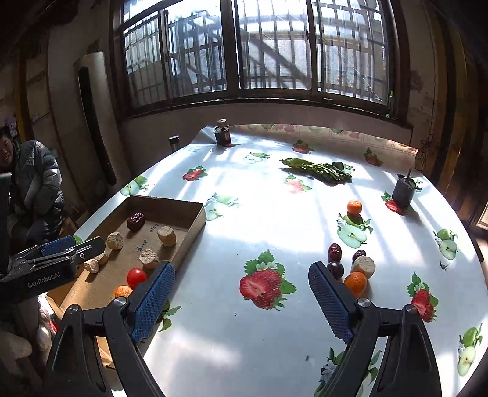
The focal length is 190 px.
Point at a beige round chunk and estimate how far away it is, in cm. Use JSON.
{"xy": [166, 234], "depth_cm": 27.3}
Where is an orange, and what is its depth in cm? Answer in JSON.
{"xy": [356, 282], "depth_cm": 18.4}
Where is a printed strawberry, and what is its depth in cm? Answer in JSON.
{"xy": [251, 287], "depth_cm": 23.1}
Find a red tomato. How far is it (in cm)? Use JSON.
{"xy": [136, 274], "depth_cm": 21.7}
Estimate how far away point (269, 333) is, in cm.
17.9
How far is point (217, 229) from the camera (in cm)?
32.1
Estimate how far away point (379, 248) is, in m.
0.251
